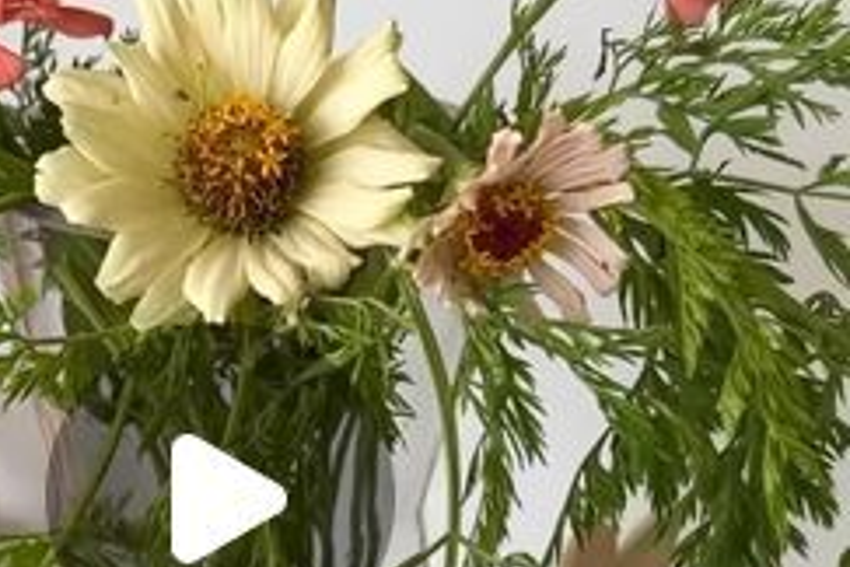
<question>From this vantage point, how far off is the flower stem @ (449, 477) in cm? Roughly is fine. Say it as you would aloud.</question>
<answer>sixty-three centimetres</answer>
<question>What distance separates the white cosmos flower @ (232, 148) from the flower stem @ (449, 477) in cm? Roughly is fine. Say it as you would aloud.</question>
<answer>seven centimetres</answer>
